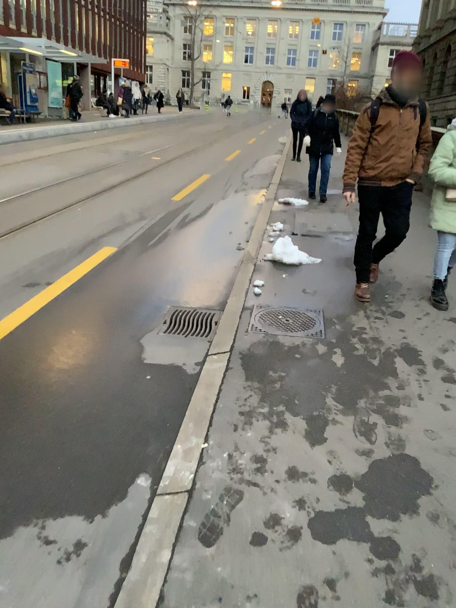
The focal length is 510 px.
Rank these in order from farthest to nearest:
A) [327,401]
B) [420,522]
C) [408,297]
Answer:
[408,297] > [327,401] > [420,522]

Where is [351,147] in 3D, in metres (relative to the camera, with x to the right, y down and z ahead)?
(0.93, -1.12, 3.77)

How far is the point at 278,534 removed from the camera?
1.79 m

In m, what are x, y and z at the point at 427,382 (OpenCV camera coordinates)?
(1.11, 0.47, 2.81)

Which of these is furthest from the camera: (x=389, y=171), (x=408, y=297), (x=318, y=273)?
(x=318, y=273)

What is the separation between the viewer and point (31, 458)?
2.24m

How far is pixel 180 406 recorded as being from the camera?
266cm

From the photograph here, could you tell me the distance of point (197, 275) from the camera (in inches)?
185

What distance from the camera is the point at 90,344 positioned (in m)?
3.30

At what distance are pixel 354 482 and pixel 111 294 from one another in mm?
2685

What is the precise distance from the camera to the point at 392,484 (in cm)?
205

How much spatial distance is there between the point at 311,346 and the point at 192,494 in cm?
148

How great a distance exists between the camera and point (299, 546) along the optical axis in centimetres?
174

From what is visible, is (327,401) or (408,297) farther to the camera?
(408,297)

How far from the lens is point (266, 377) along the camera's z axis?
2.84 meters

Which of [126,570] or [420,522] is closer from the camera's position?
[126,570]

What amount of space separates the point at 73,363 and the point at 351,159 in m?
2.45

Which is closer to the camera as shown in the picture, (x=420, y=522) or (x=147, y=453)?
(x=420, y=522)

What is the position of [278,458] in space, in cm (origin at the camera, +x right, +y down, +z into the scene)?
(22, 69, 218)

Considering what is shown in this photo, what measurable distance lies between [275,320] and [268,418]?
1221 mm

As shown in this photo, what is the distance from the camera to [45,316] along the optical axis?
371 centimetres

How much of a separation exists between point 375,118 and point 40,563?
3405 mm

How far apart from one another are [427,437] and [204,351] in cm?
145
